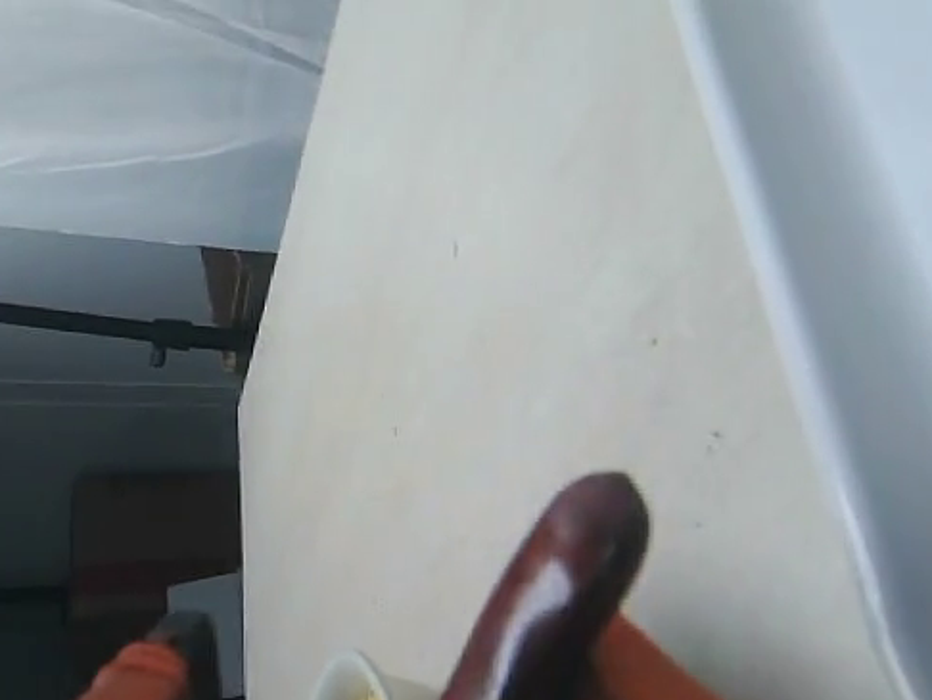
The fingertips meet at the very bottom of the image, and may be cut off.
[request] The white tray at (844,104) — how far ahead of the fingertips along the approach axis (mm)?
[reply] Around 49 mm
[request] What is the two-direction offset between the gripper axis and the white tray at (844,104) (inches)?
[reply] Right by 2.8 in, up by 2.7 in
